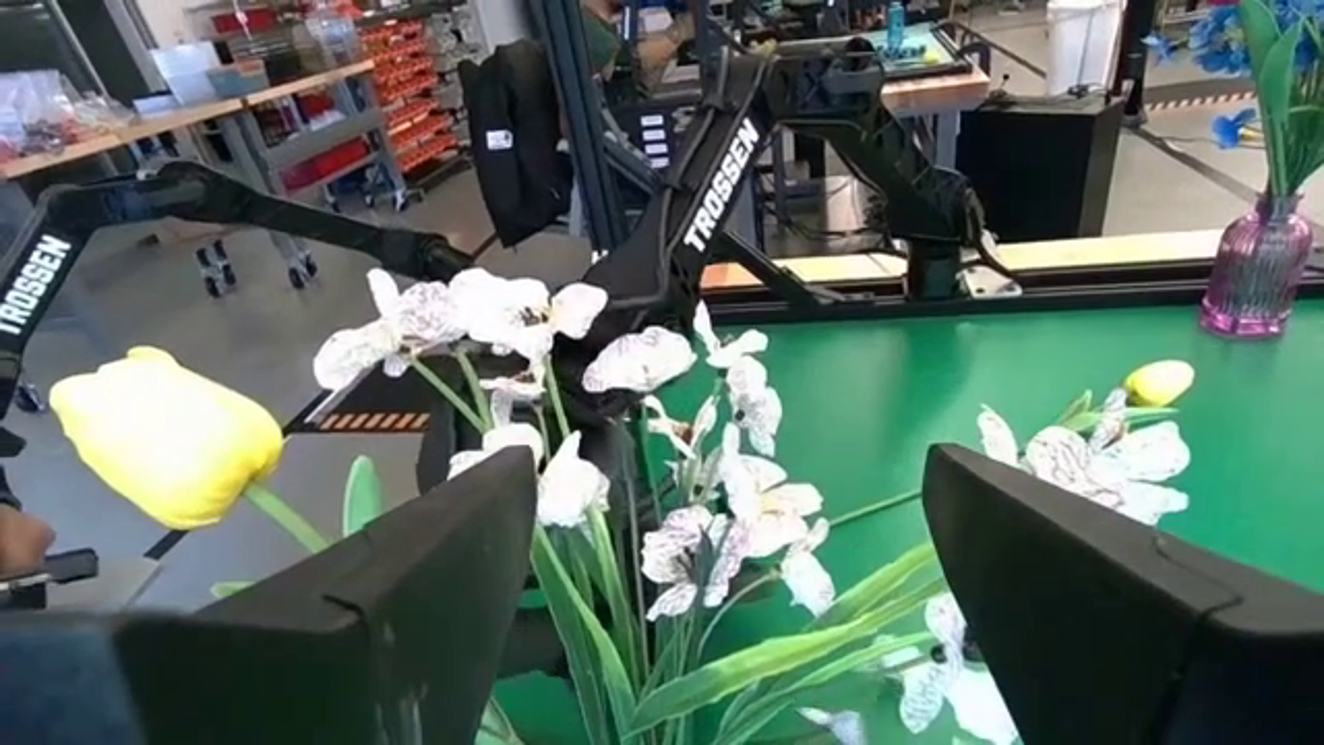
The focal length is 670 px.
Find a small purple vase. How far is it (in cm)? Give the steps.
Pixel: (1262, 257)
Opposite edges: (1236, 336), (1281, 196)
Apparent span = √((1281 − 1236)² + (336 − 196)²) = 147 px
Actual span ≈ 13.0 cm
Distance = focal length × actual span ÷ apparent span = 670 × 13.0 ÷ 147 = 59.3 cm
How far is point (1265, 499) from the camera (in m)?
0.457
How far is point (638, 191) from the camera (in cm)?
77.9
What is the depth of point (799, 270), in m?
0.910
